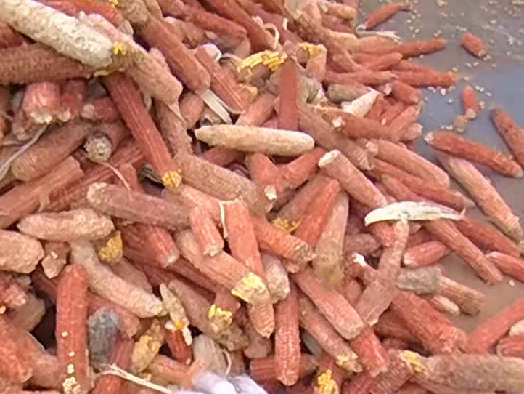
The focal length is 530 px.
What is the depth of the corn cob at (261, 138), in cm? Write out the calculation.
Opposite edges: (193, 132), (314, 146)
Actual size ≈ 15.6 cm
Apparent size = sqrt((314 - 193)^2 + (146 - 132)^2) = 122 px
Distance = focal length * actual size / apparent size = 530 * 15.6 / 122 = 67.8 cm
